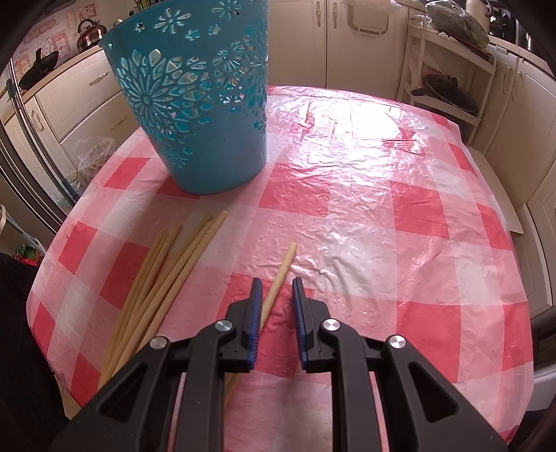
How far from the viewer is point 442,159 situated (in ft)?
0.631

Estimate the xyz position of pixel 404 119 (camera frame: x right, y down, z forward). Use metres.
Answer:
(0.184, -0.165, 0.240)

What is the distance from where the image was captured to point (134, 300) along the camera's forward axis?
0.127m

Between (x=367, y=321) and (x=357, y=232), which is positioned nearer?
(x=367, y=321)

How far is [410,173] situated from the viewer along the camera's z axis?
0.181 m

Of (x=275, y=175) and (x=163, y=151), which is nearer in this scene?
(x=163, y=151)

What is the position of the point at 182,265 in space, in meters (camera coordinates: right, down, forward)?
(-0.069, 0.024, 0.143)

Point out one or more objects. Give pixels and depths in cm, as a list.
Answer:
- single chopstick [283, 267]: 13.9 cm
- red-and-white checked table [382, 208]: 16.0 cm
- basket [202, 121]: 11.9 cm

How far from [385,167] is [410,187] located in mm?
33

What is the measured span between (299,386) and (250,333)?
0.055 m

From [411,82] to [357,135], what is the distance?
0.846m

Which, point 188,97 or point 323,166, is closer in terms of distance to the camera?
point 188,97

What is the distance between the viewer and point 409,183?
0.570 ft

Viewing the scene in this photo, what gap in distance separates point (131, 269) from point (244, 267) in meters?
0.097

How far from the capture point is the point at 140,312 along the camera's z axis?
0.121 m

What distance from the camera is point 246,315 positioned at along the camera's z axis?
0.087 m

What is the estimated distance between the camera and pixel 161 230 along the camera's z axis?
162 millimetres

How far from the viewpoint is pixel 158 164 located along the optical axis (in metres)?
0.215
